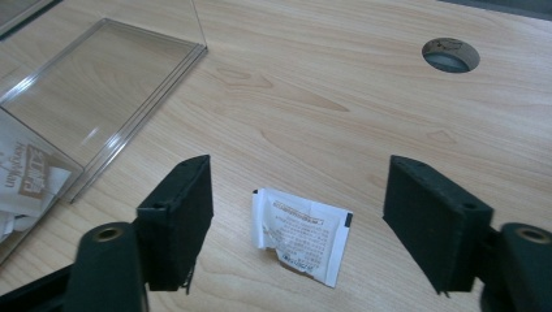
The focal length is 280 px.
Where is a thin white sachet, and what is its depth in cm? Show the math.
Pixel: (301, 225)
Endpoints: (253, 224), (343, 249)
Apparent size = √((343 - 253)² + (249 - 224)²) = 93 px
Physical size ≈ 5.9 cm
Distance from the camera = focal length × physical size / apparent size = 280 × 5.9 / 93 = 17.8 cm
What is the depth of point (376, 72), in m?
0.257
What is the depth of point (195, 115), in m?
0.247
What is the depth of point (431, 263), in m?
0.078
